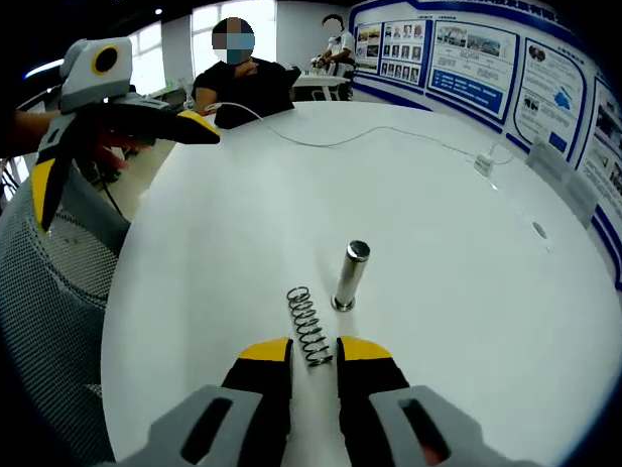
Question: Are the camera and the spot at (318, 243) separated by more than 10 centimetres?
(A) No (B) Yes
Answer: (B) Yes

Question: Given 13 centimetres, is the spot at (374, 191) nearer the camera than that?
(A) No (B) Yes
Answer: (A) No

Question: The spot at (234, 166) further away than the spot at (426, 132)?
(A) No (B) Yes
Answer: (A) No

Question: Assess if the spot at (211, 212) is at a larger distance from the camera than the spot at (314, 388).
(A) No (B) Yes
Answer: (B) Yes

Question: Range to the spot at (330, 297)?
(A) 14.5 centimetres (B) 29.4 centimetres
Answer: (A) 14.5 centimetres

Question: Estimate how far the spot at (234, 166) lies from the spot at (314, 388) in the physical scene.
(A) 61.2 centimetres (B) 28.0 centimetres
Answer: (B) 28.0 centimetres

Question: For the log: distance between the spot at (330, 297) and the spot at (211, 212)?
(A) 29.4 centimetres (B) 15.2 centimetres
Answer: (B) 15.2 centimetres

